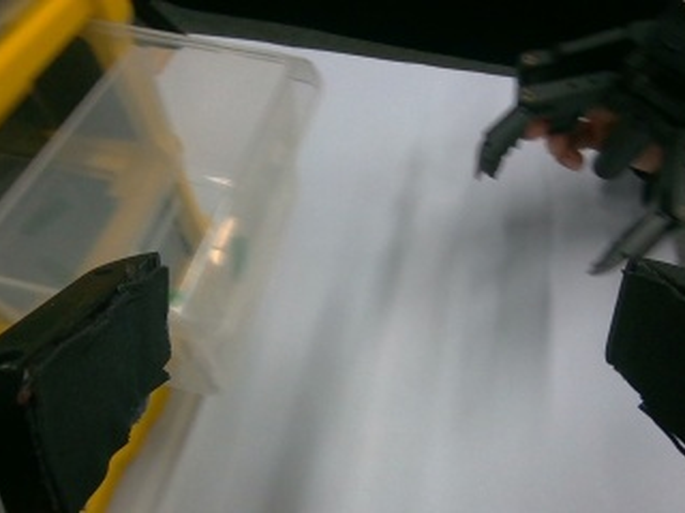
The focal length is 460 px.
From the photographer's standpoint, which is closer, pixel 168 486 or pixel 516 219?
pixel 168 486

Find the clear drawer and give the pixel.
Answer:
[212,193]

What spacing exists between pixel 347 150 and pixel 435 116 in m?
0.10

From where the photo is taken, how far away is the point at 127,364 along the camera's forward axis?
0.246ft

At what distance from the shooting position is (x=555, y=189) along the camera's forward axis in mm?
405

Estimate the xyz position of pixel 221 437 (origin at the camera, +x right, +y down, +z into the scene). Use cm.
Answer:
(-7.6, 11.3, 29.0)

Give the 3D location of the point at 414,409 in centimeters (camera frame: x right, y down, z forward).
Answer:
(4.7, 9.9, 30.1)

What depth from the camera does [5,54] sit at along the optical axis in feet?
0.51

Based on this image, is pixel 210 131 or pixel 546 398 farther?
pixel 546 398

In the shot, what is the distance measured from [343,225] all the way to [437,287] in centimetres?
9.2

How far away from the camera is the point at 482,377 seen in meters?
0.31

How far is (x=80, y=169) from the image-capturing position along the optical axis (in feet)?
0.58

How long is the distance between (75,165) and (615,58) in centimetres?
27.1

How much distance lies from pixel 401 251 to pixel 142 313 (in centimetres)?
30.1

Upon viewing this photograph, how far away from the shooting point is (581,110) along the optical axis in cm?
25.6

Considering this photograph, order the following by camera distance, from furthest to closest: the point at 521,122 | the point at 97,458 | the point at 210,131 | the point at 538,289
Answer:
the point at 538,289 > the point at 521,122 > the point at 210,131 > the point at 97,458

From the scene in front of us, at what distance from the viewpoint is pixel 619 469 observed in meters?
0.28

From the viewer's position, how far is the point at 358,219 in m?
0.39
